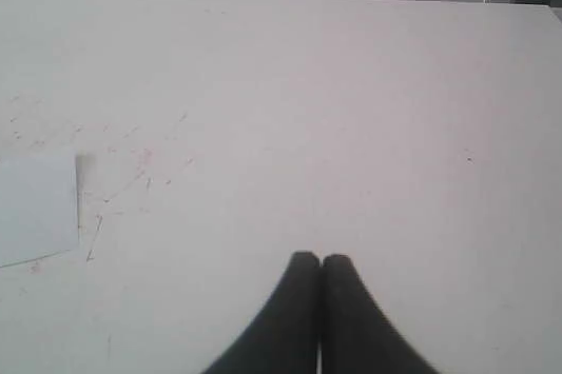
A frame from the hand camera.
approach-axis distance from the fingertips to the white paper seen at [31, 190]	0.242 m.
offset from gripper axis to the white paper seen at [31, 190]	Left by 0.205 m / down by 0.082 m.
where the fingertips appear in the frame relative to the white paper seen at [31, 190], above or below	Below.
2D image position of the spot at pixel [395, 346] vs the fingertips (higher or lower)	Lower.
